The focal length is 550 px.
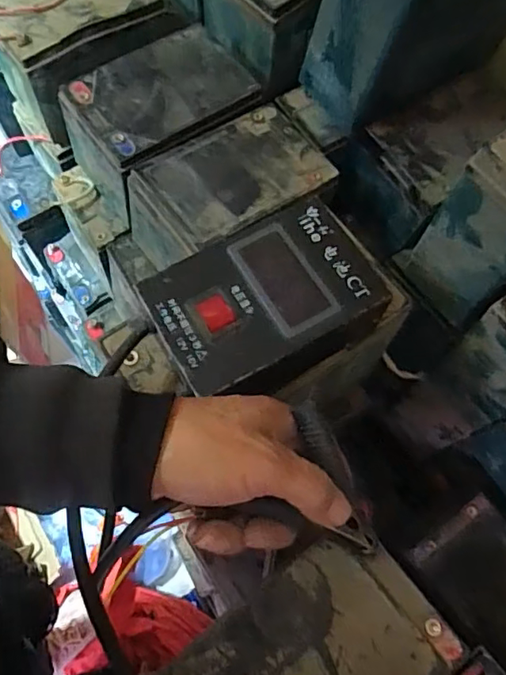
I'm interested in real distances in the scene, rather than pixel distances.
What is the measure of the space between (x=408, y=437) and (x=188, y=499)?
45.1 centimetres

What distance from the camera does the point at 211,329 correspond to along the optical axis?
346mm

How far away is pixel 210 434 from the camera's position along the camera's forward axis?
11.04 inches

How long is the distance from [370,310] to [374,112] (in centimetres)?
21.4

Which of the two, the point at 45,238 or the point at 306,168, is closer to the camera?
the point at 306,168

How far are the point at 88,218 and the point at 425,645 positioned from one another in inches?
17.53

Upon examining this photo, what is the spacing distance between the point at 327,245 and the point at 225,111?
7.12 inches

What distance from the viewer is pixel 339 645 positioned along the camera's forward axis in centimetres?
30.7

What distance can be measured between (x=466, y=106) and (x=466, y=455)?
35.2cm

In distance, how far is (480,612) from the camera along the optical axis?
0.521m

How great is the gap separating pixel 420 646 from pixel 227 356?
0.193 meters

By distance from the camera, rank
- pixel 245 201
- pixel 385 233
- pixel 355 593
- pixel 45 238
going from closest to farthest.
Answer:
pixel 355 593 → pixel 245 201 → pixel 385 233 → pixel 45 238

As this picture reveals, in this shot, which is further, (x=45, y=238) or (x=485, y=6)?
(x=45, y=238)

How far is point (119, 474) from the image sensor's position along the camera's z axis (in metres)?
0.284

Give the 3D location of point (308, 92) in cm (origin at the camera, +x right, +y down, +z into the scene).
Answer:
(5.1, -22.8, 51.3)

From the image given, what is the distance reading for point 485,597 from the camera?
1.726 ft

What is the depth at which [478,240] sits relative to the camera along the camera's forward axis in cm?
41.2

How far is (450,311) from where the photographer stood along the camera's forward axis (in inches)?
19.43

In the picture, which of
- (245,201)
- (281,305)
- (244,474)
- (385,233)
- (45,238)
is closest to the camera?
(244,474)

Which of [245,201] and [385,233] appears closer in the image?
[245,201]

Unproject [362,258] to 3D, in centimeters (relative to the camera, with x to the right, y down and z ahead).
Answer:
(7.2, -5.2, 36.9)

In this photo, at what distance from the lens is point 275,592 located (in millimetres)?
318

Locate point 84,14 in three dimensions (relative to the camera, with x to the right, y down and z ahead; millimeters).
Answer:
(-152, -289, 486)
